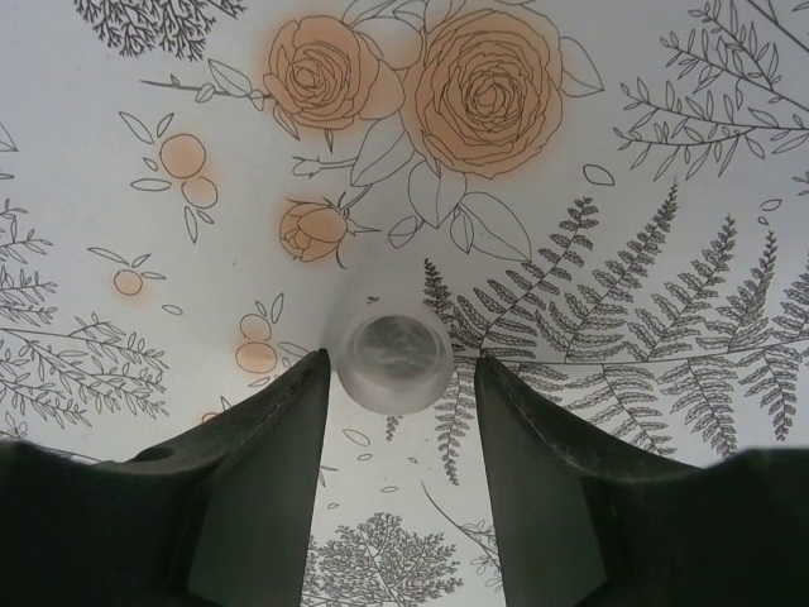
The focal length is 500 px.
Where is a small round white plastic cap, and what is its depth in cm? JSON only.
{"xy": [395, 354], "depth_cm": 14.9}
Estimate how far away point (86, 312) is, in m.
0.15
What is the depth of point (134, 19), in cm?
12.0
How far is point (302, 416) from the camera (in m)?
0.11
